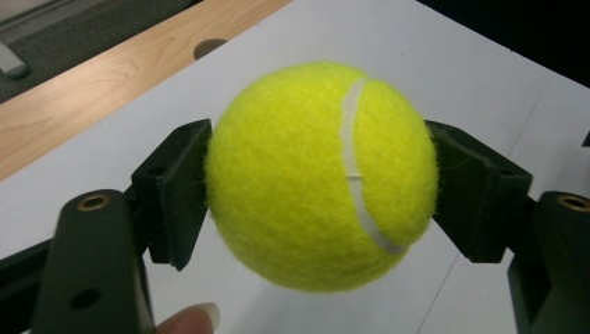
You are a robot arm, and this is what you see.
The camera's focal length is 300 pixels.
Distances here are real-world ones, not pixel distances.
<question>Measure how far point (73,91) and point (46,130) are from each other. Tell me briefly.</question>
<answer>The straight-line distance between point (73,91) and point (46,130) is 5.1 cm.</answer>
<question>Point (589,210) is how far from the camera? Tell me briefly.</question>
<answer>Point (589,210) sits 6.9 cm from the camera.</answer>
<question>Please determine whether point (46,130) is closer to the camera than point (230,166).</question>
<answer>No.</answer>
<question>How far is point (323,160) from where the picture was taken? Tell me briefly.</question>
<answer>The camera is separated from point (323,160) by 7.5 cm.</answer>
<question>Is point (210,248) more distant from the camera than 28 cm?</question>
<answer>No.</answer>
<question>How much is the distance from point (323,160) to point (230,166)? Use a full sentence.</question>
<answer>The segment joining point (323,160) and point (230,166) has a length of 2.6 cm.</answer>
